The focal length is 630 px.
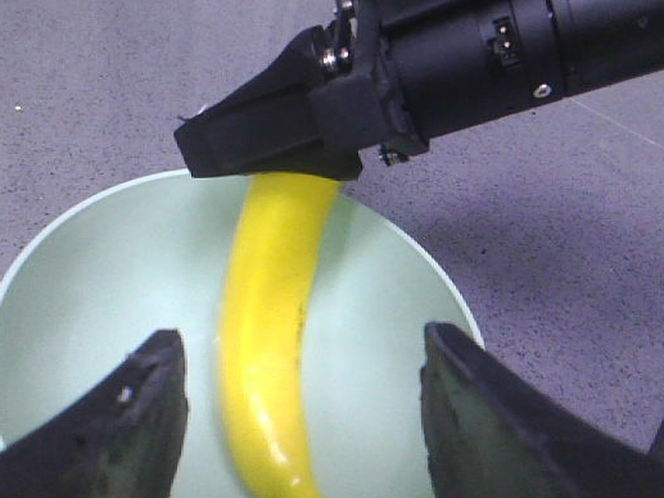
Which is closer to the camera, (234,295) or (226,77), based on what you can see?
(234,295)

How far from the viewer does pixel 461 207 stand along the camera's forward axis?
1.669 feet

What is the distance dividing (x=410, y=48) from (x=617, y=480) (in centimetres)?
16.9

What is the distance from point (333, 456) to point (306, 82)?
167 mm

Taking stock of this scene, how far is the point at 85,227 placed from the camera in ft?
0.894

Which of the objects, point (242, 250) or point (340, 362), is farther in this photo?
point (340, 362)

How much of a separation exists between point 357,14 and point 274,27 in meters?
0.447

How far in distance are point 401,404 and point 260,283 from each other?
0.279ft

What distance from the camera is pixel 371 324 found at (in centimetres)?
31.6

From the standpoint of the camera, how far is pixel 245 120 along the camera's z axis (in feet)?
0.759

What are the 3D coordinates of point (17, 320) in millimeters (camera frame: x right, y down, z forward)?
(-118, 27, 235)

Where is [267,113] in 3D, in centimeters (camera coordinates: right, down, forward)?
(-2.3, -4.9, 22.8)

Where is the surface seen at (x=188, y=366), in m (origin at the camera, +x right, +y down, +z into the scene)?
(-0.024, 0.019, 0.105)

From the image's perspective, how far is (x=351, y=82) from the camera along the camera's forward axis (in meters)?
0.184

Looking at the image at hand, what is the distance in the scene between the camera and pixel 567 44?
0.201 meters

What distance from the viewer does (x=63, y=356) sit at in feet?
0.880

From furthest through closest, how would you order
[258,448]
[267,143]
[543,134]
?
[543,134] → [258,448] → [267,143]

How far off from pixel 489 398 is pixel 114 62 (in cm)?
50.8

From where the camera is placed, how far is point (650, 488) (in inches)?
2.55

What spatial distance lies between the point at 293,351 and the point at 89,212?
10.9 cm

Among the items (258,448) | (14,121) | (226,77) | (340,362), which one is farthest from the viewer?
(226,77)

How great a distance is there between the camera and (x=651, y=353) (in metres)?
0.446

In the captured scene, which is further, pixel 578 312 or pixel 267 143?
pixel 578 312
